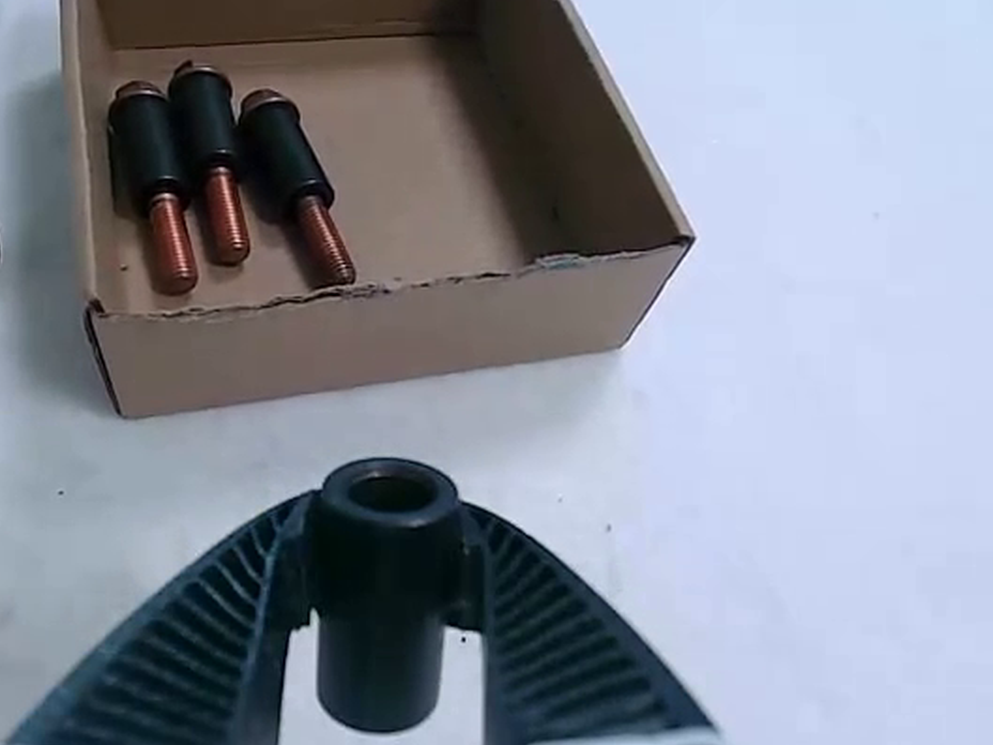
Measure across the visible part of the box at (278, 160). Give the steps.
Physical size ≈ 15.0 cm
Edge pixels: (69, 178), (638, 131)
Size in the image = √((638 - 69)² + (178 - 131)²) = 571 px
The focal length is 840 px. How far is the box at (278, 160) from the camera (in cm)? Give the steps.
Depth = focal length × physical size / size in the image = 840 × 15.0 / 571 = 22.1 cm
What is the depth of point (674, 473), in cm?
24.0
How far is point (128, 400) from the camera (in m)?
0.216
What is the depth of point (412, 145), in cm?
29.1
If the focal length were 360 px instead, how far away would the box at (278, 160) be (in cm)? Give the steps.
Depth = focal length × physical size / size in the image = 360 × 15.0 / 571 = 9.5 cm
